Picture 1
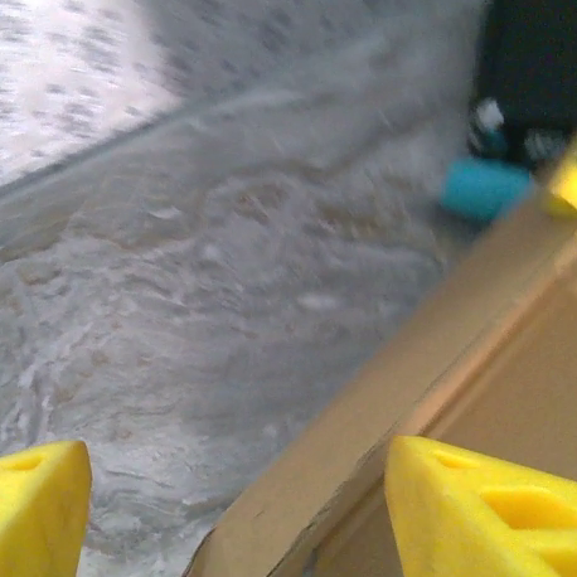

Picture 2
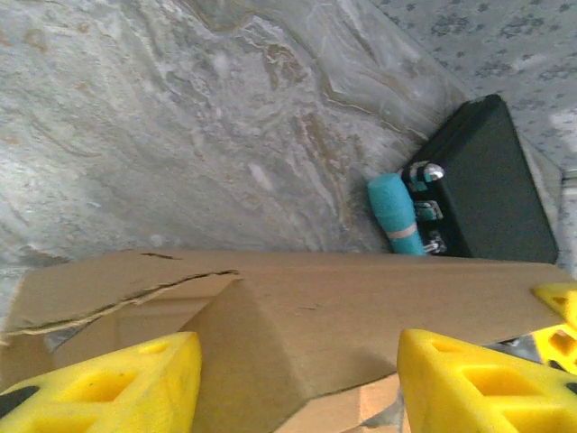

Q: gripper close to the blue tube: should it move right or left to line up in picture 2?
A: right
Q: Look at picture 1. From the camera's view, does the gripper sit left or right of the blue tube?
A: left
